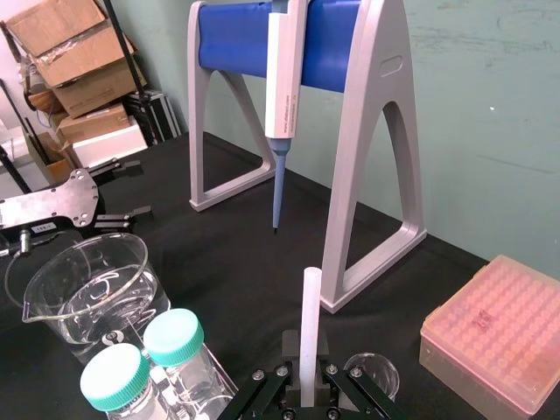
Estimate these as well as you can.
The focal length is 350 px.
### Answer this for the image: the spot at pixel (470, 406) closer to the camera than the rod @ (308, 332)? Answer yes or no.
no

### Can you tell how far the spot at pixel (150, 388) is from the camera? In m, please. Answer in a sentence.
From where the picture was taken, the spot at pixel (150, 388) is about 0.201 metres away.

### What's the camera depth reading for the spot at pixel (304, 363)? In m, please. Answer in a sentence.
Along the camera's viewing axis, the spot at pixel (304, 363) is 0.145 metres out.

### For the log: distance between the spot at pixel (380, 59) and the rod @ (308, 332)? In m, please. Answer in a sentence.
The estimated distance from the rod @ (308, 332) to the spot at pixel (380, 59) is 0.202 metres.

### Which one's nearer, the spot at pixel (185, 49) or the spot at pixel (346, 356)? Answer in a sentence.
Checking the spot at pixel (185, 49) against the spot at pixel (346, 356), the one with less depth is the spot at pixel (346, 356).

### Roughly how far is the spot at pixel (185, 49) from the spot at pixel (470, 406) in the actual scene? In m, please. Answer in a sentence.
From the spot at pixel (185, 49) to the spot at pixel (470, 406) it is 1.360 metres.

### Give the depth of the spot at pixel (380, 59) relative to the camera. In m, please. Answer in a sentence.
Along the camera's viewing axis, the spot at pixel (380, 59) is 0.249 metres out.

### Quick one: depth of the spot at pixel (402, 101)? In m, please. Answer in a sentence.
From the lens, the spot at pixel (402, 101) is about 0.286 metres away.

